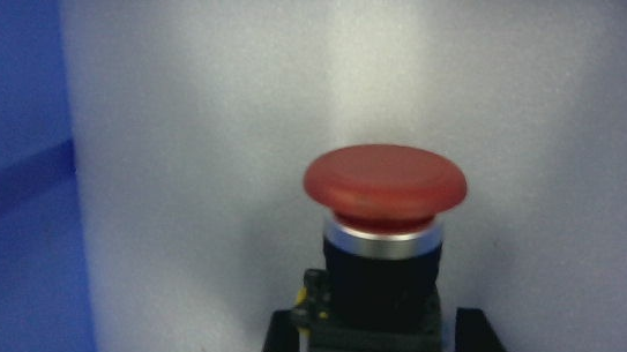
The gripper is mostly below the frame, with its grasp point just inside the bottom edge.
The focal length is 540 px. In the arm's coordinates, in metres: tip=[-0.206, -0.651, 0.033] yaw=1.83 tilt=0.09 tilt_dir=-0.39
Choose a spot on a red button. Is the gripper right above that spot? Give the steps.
Red button: pixel (379, 187)
Where the gripper would land: (376, 340)
Error right in the image: about 0.001 m
Error up in the image: about 0.056 m
Image right, in the arm's axes = (cos(yaw), sin(yaw)) = (cos(1.83), sin(1.83)) = (-0.256, 0.967)
Image up, in the arm's axes = (-sin(yaw), cos(yaw)) = (-0.967, -0.256)
Move = error right * image right + error up * image up = 0.001 * (-0.256, 0.967) + 0.056 * (-0.967, -0.256) = (-0.054, -0.013) m
New position = tip + move = (-0.206, -0.651) + (-0.054, -0.013) = (-0.260, -0.664) m
Length of the move = sqrt((-0.054)^2 + (-0.013)^2) = 0.056 m
Lined up (within 0.02 m)? 0.056 >= 0.02, so no
